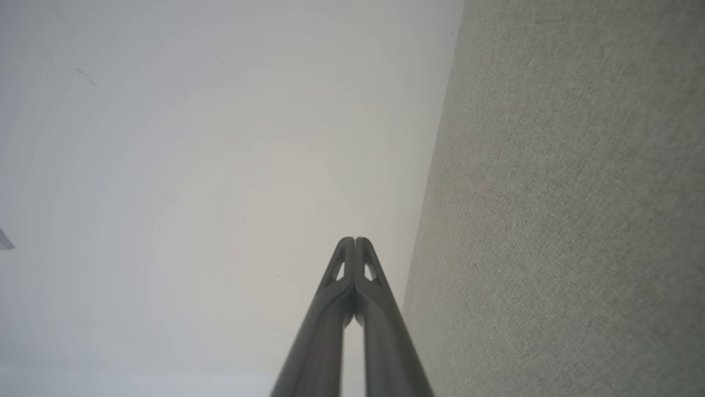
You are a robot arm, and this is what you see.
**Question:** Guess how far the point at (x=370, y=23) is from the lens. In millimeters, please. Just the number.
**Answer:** 445

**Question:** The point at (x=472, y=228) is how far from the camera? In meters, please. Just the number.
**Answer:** 0.25

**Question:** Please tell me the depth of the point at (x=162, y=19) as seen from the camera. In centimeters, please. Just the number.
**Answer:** 41

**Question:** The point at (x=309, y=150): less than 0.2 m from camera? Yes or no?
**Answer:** No

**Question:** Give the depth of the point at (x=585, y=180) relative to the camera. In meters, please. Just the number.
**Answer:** 0.14

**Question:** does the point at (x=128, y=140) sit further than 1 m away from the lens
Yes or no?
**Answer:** No

